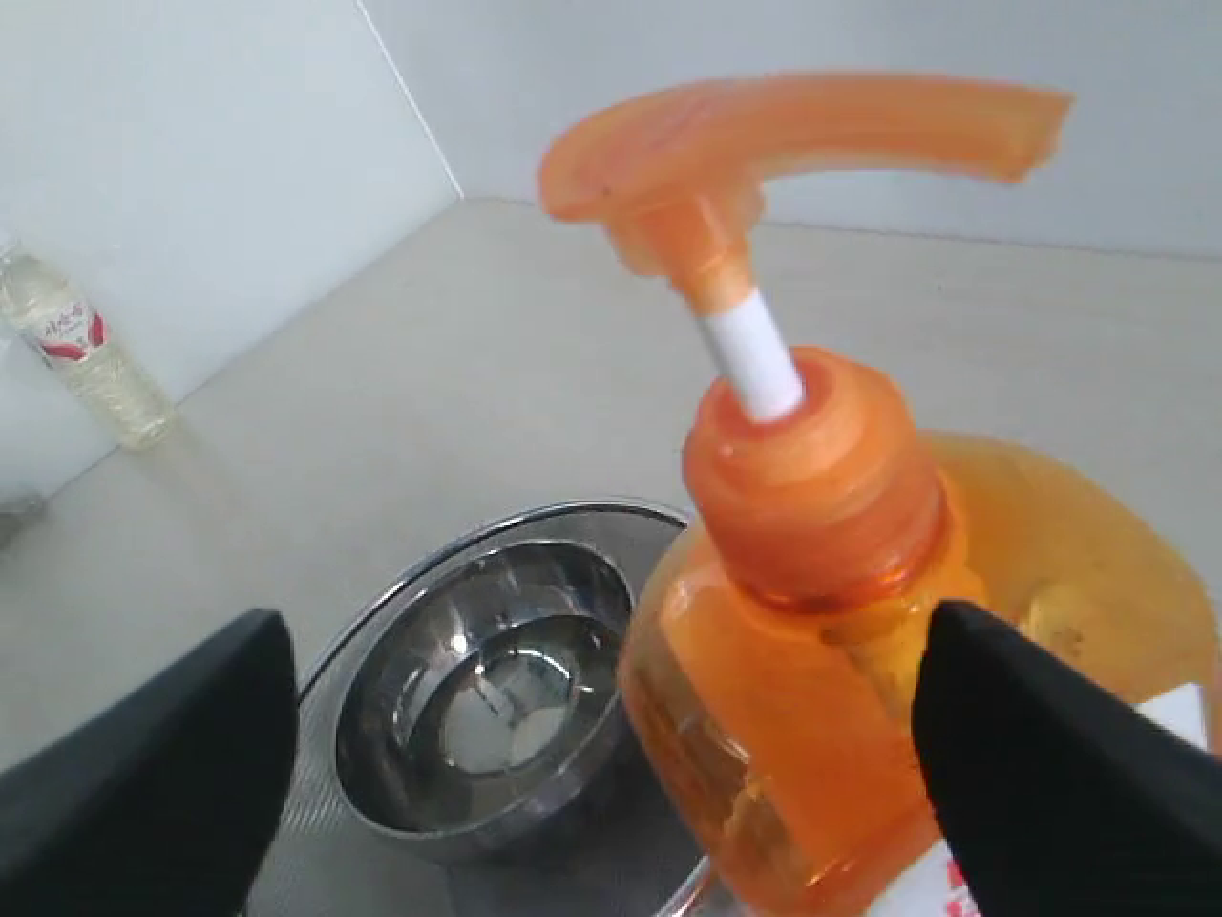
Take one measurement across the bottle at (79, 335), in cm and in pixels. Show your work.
Physical size ≈ 6.3 cm
Opposite edges: (48, 365), (100, 317)
Apparent size = sqrt((100 - 48)^2 + (365 - 317)^2) = 71 px
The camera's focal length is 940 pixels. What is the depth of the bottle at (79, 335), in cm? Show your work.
Distance from the camera = focal length * physical size / apparent size = 940 * 6.3 / 71 = 83.4 cm
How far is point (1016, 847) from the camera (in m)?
0.09
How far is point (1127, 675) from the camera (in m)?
0.14
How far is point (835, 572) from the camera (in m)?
0.14
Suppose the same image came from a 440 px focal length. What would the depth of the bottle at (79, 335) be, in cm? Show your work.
Distance from the camera = focal length * physical size / apparent size = 440 * 6.3 / 71 = 39.0 cm
